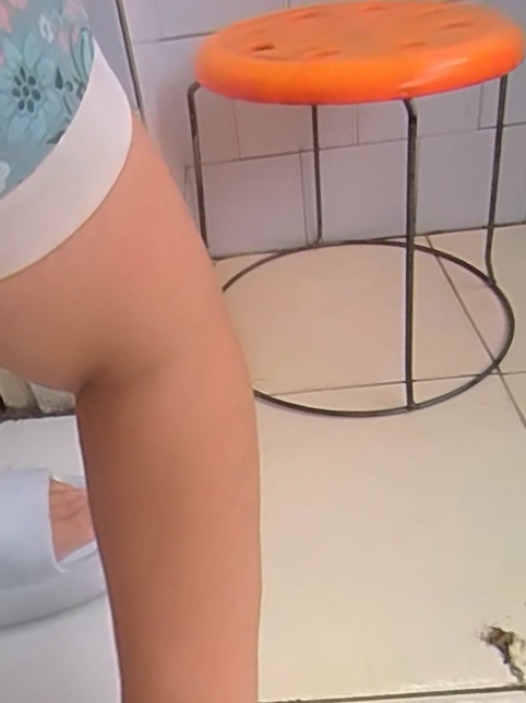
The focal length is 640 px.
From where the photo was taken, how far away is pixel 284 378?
66.0 cm

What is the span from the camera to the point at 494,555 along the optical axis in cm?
47.9

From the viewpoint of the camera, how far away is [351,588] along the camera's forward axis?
469 millimetres

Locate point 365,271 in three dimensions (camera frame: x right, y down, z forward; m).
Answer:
(0.126, -0.099, 0.792)

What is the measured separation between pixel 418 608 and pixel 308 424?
20.5 cm

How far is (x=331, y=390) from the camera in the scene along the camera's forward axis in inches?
25.08

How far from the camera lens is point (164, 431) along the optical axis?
0.765 feet

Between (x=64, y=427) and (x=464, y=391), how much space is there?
1.309 ft

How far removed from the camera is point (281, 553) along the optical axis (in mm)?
495

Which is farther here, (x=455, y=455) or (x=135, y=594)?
(x=455, y=455)

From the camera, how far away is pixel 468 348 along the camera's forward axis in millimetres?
663

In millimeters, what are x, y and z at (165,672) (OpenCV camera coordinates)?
(-41, 134, 263)

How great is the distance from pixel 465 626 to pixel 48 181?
403 millimetres

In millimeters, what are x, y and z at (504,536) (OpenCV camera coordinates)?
(184, 141, 488)

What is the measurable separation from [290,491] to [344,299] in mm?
283

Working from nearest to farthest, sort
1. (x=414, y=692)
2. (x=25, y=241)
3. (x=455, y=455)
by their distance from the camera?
1. (x=25, y=241)
2. (x=414, y=692)
3. (x=455, y=455)

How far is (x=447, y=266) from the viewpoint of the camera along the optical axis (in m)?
0.801

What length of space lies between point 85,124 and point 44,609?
378 millimetres

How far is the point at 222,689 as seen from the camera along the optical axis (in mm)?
268

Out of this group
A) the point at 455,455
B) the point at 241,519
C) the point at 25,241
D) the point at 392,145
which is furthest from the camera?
the point at 392,145

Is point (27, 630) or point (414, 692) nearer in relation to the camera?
point (414, 692)

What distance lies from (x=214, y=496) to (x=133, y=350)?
0.223ft

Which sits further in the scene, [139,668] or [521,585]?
[521,585]
